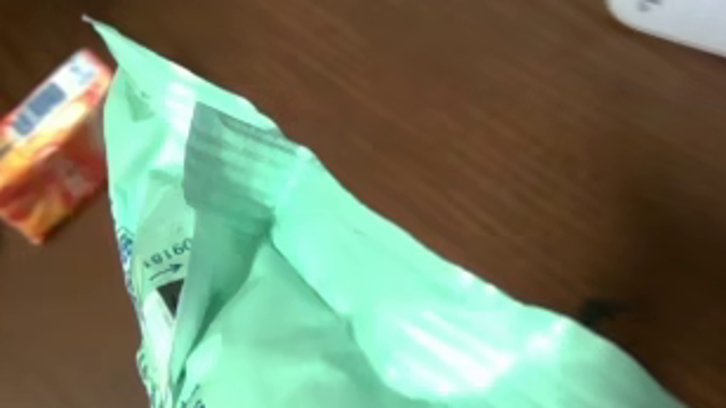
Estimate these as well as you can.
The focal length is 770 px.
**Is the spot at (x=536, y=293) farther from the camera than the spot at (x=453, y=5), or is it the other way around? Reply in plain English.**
It's the spot at (x=453, y=5).

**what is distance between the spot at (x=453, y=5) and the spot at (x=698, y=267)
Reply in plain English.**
roughly 15.6 cm

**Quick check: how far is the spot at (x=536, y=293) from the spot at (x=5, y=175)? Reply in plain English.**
Roughly 21.2 cm in a straight line.

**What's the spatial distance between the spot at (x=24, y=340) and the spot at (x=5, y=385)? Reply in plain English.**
2.0 cm

